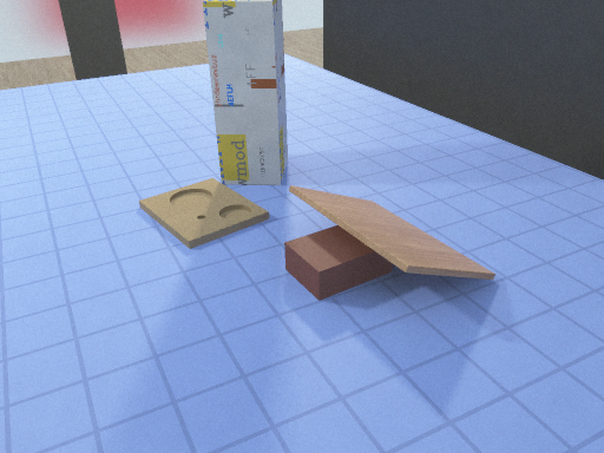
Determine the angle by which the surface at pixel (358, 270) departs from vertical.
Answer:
0°
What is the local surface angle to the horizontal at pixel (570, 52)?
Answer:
90°
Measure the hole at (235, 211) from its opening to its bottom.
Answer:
0.5 centimetres
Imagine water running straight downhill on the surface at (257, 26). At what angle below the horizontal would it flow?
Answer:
90°
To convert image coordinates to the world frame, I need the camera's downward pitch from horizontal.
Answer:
29°
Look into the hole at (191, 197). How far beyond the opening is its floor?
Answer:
0.4 centimetres
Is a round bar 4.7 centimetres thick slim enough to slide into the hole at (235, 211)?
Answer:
No
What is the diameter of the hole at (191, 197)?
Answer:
4.3 centimetres
